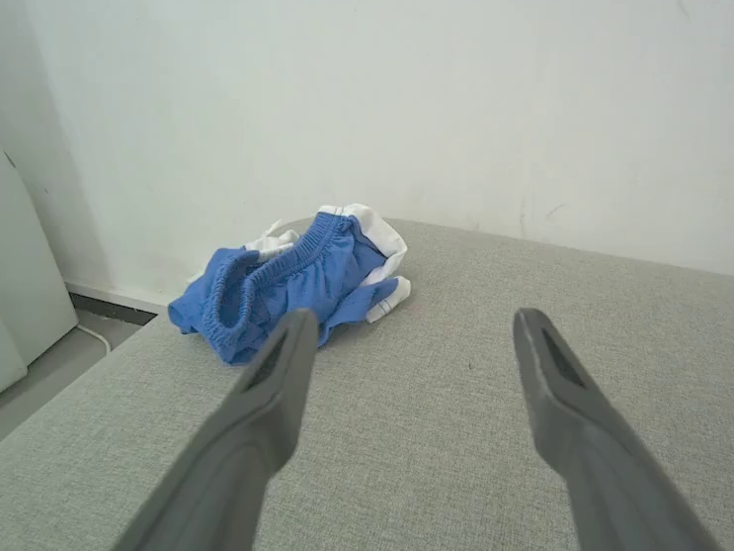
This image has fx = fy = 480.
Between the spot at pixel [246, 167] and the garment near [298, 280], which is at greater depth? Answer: spot at pixel [246, 167]
